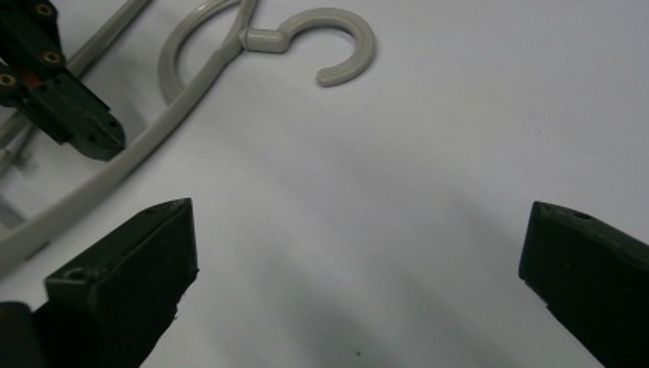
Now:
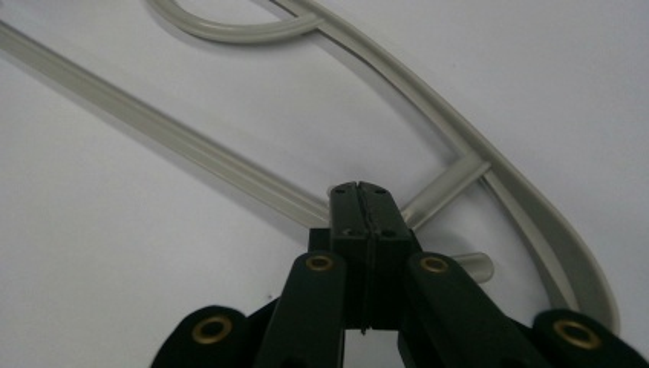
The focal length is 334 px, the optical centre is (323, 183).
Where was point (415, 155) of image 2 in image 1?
[507, 214]
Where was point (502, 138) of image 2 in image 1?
[601, 203]
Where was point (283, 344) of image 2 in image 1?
on the gripper
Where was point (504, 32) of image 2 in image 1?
[588, 102]
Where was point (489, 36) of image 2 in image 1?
[572, 104]
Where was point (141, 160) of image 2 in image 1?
[231, 200]
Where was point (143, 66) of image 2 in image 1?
[238, 117]
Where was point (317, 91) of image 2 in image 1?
[402, 147]
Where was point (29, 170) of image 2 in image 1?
[128, 203]
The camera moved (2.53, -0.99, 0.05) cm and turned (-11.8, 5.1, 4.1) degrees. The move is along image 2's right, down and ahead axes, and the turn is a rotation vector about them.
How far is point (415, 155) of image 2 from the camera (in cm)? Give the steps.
In image 1: (507, 214)
Lens distortion: small
Corrected for the turn = (507, 214) rotated by (11.8, -5.1, -4.1) degrees = (470, 133)
Parallax in x = 470 - 415 = 55 px
Pixels from centre = 470 - 323 = 147 px
Depth = (focal length · move right - pixels from centre · move ahead) / parallax = (334 · 2.53 - 147 · 0.05) / 55 = (845.02 - 7.35) / 55 = 837.67 / 55 = 15.2 cm
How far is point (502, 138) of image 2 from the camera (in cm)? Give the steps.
In image 1: (601, 203)
Lens distortion: small
Corrected for the turn = (601, 203) rotated by (11.8, -5.1, -4.1) degrees = (556, 117)
Parallax in x = 556 - 502 = 54 px
Pixels from centre = 556 - 323 = 233 px
Depth = (focal length · move right - pixels from centre · move ahead) / parallax = (334 · 2.53 - 233 · 0.05) / 54 = (845.02 - 11.65) / 54 = 833.37 / 54 = 15.4 cm
